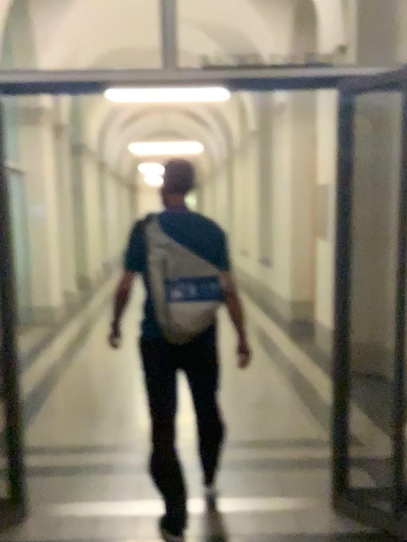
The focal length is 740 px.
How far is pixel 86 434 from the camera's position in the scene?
4.91 metres

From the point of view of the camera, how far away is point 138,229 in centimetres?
356

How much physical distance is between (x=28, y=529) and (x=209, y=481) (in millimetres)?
911

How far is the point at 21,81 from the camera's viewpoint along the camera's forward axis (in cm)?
366

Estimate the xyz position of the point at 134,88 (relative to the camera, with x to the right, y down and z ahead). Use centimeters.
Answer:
(-34, -88, 368)

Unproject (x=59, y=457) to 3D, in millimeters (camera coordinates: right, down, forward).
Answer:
(-888, 1152, 4493)

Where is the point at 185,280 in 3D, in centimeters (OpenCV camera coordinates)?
(-8, 4, 344)

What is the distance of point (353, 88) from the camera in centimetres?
355

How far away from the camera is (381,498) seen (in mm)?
3627

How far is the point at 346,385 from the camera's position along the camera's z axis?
379 centimetres

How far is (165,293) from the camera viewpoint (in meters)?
3.44

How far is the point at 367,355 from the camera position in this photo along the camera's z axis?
3749 mm

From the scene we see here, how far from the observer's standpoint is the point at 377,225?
3.74 metres
